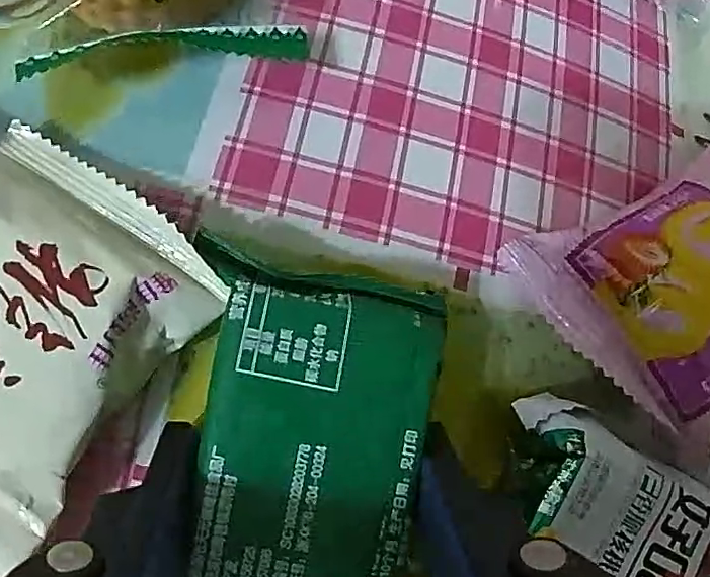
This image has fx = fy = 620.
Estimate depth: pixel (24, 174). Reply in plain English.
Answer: Around 11.6 cm.
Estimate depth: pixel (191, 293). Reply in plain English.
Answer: Around 11.8 cm.
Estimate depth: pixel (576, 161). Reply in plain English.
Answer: Around 15.9 cm.
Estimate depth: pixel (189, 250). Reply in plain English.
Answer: Around 11.9 cm.
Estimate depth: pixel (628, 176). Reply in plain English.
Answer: Around 16.3 cm.
